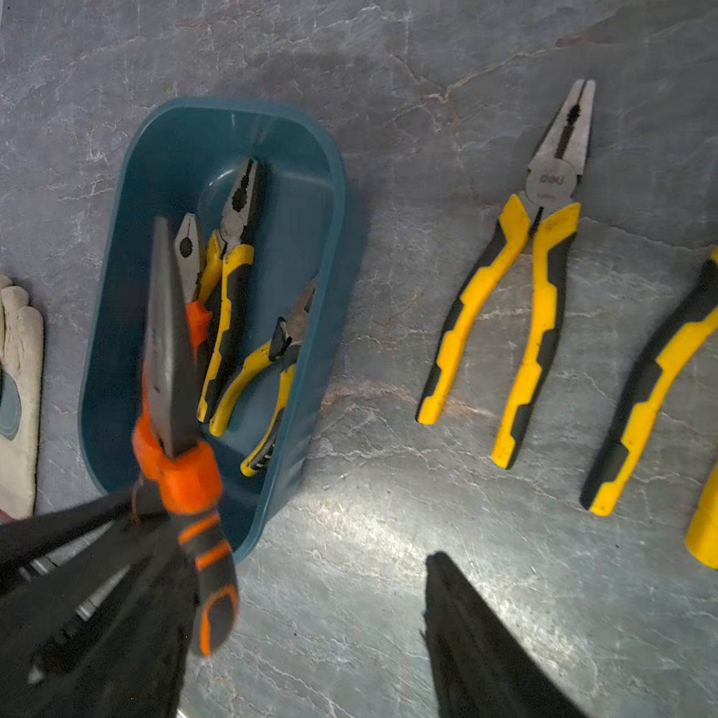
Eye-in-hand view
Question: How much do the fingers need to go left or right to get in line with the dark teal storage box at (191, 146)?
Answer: 77 mm to the left

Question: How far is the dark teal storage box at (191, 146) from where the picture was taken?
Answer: 267 mm

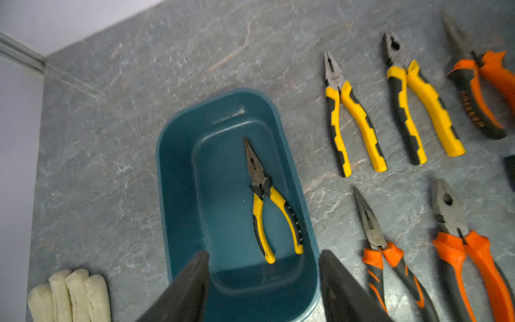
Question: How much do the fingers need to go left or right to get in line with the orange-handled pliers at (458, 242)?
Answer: 212 mm to the right

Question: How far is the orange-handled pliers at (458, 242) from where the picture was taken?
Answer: 192 mm

